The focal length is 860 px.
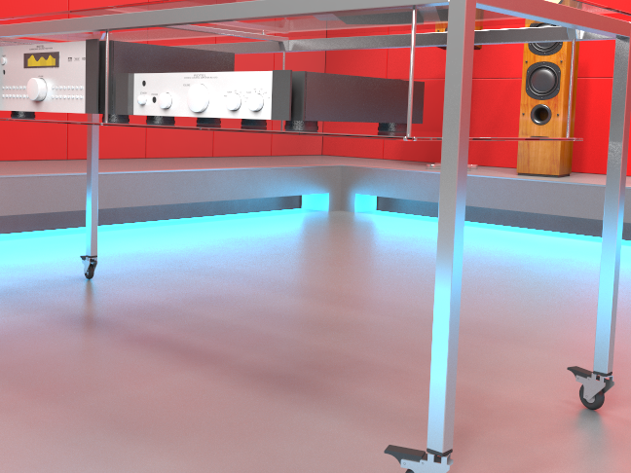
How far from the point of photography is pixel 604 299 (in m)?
1.53

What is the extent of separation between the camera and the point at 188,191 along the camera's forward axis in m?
3.85

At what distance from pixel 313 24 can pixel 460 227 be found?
0.75 metres

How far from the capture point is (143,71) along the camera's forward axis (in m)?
1.69

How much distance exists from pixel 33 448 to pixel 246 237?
2.29 metres

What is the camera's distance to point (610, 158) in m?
1.50

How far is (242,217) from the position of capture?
4.24 metres

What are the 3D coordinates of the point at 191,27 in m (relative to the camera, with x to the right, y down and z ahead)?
(-0.25, -0.42, 1.72)

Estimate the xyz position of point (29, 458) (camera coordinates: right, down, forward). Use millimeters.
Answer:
(-412, 320, 1237)

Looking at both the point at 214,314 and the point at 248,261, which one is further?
the point at 248,261

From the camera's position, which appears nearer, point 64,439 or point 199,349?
point 64,439

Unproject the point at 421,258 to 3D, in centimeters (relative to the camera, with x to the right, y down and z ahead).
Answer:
(38, 8, 319)

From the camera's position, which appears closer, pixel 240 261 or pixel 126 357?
pixel 126 357

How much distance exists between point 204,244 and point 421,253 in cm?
83

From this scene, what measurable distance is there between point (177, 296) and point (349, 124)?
342 cm

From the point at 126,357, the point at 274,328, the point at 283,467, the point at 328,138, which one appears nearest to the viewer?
the point at 283,467

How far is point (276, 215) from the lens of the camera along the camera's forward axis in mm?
4373

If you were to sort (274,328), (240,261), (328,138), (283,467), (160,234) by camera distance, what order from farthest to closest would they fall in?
1. (328,138)
2. (160,234)
3. (240,261)
4. (274,328)
5. (283,467)

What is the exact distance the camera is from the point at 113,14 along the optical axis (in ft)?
5.25

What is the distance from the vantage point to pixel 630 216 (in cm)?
371

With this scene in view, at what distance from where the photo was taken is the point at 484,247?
11.6ft

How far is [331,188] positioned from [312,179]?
0.17m

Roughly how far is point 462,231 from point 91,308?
52.2 inches
